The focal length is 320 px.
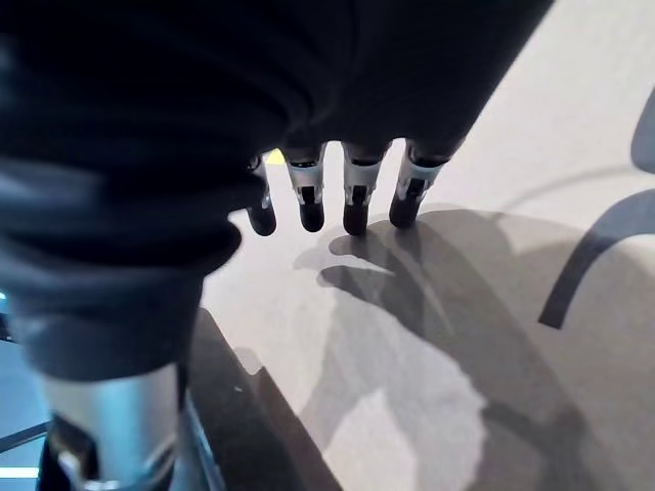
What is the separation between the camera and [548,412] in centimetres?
9.5

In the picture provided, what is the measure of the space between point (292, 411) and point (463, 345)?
75 mm

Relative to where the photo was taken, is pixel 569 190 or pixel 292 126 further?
pixel 569 190

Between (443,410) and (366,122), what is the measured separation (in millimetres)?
96

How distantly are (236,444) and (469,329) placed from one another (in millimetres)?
91

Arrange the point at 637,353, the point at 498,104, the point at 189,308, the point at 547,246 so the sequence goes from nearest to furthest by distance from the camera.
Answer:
the point at 189,308
the point at 637,353
the point at 547,246
the point at 498,104

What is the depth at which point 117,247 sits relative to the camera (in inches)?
2.11

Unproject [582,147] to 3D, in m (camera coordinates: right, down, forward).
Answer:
(0.102, -0.043, 0.123)

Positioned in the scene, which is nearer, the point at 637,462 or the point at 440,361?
the point at 637,462

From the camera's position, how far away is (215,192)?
0.060m

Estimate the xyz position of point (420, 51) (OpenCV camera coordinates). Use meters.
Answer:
(0.021, -0.040, 0.062)

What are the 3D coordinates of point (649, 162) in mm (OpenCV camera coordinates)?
(115, -34, 108)

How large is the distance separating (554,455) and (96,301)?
120 millimetres

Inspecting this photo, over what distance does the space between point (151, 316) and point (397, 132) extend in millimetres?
75

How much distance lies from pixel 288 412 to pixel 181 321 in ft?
0.299

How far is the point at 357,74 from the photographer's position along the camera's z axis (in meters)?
0.067

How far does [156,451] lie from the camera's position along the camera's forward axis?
79mm

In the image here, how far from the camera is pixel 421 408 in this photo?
11.5 cm

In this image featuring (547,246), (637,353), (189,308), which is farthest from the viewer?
(547,246)

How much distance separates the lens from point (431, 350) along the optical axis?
12.0 centimetres

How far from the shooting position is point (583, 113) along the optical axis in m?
0.128

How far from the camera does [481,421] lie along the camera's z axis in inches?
4.04
